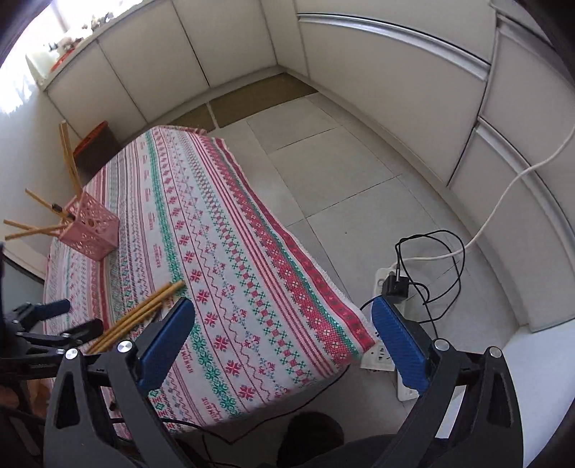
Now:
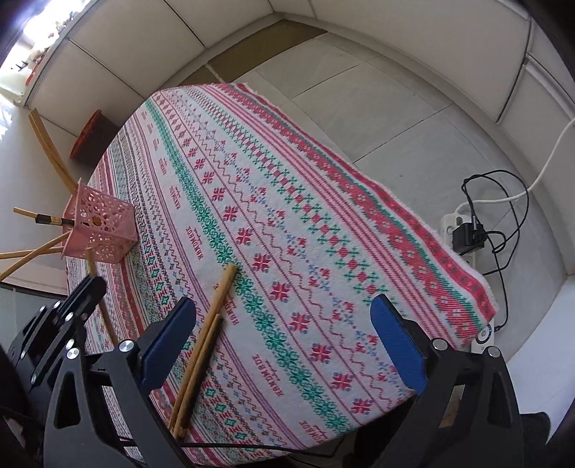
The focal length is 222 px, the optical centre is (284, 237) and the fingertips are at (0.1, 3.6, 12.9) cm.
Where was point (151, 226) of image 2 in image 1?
[129, 238]
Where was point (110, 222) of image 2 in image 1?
[100, 227]
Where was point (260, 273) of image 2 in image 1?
[193, 283]
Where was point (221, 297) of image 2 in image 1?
[166, 295]
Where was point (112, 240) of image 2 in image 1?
[98, 241]
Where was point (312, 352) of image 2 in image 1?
[215, 341]
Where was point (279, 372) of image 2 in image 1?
[192, 354]
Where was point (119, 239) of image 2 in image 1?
[104, 242]
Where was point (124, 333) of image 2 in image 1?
[91, 316]
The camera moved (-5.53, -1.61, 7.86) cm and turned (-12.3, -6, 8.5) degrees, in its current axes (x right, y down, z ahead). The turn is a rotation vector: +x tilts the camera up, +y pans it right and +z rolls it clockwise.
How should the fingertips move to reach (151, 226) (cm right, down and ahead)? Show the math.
Match in image 1: (129, 238)
Lens distortion: too large to triangulate
Depth by eye ≈ 24.4 cm
Right of the camera ≈ -16.8 cm
Down from the camera ≈ -1.4 cm
From the fingertips = (right, down, depth) - fingertips = (-16.8, -1.4, 24.4) - (0.1, 3.6, 12.9) = (-16.9, -5.0, 11.5) cm
Would the fingertips close on that exact spot? no
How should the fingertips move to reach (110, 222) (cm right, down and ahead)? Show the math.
Match in image 1: (100, 227)
Lens distortion: too large to triangulate
Depth by eye ≈ 21.5 cm
Right of the camera ≈ -21.8 cm
Down from the camera ≈ -1.9 cm
From the fingertips = (right, down, depth) - fingertips = (-21.8, -1.9, 21.5) - (0.1, 3.6, 12.9) = (-21.9, -5.5, 8.6) cm
Would the fingertips close on that exact spot? no
